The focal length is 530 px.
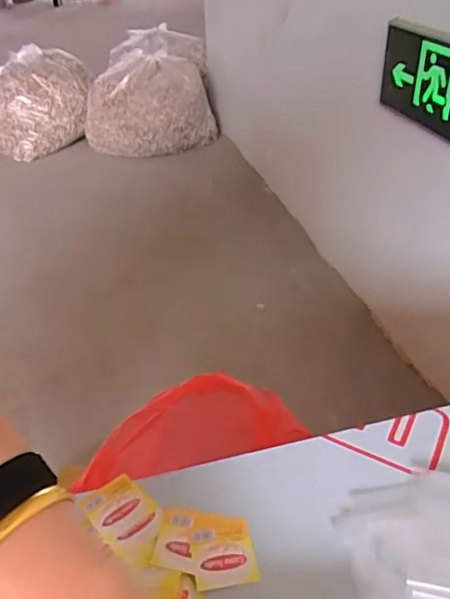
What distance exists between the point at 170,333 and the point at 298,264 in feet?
1.42

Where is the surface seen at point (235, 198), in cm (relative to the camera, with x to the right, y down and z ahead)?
(3.7, -35.2, 185.0)

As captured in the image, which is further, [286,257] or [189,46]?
[189,46]

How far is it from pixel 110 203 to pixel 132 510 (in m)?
1.58

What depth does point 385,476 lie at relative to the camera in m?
0.39

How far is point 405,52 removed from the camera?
39.21 inches

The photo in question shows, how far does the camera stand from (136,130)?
6.798 feet

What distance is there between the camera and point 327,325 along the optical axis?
127.3 centimetres

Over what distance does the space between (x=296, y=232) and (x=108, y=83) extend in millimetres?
1194

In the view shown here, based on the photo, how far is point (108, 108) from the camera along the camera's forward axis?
2.11 meters

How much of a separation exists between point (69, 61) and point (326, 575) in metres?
2.44

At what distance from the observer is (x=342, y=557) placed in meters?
0.34

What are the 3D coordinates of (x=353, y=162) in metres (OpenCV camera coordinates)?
(0.374, -0.401, 1.548)

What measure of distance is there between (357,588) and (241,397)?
0.40 m

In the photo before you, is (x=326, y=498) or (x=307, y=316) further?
(x=307, y=316)

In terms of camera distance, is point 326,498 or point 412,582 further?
point 326,498

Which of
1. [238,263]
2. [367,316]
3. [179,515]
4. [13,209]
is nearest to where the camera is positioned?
[179,515]

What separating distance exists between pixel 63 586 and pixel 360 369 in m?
0.98

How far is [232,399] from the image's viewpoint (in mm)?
721

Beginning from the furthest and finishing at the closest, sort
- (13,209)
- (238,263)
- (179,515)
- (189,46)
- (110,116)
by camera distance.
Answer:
1. (189,46)
2. (110,116)
3. (13,209)
4. (238,263)
5. (179,515)

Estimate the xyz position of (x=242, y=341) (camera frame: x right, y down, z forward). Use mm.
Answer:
(42, 100, 1266)

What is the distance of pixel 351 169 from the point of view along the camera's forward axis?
62.52 inches

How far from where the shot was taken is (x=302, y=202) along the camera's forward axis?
73.24 inches
